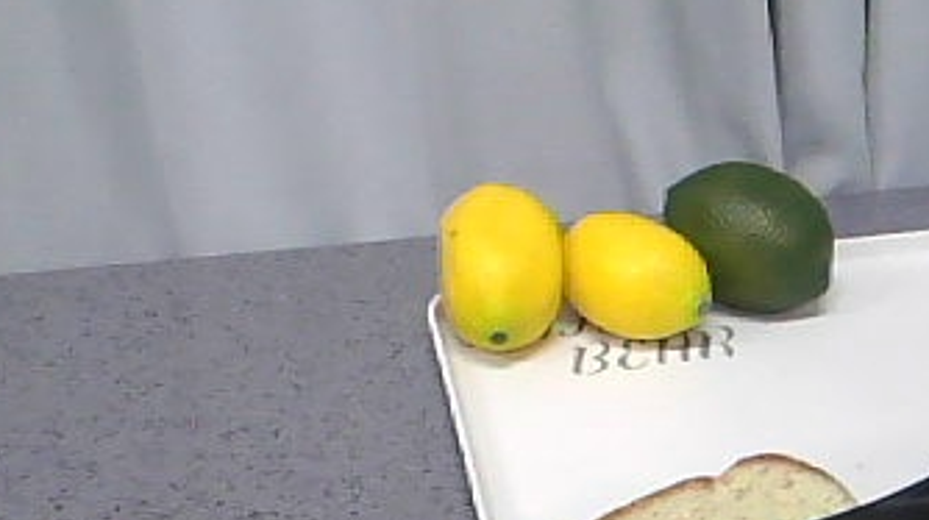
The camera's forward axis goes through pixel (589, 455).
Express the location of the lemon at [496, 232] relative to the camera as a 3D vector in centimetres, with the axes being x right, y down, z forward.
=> -4.2, -10.1, 61.6
